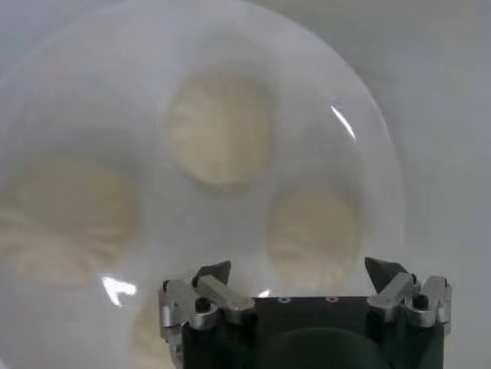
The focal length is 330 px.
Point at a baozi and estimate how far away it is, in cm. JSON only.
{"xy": [313, 236], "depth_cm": 27.3}
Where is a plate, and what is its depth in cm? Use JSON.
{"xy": [364, 130], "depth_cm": 27.6}
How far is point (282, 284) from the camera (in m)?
0.27
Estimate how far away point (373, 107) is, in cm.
27.4
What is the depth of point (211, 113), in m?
0.25
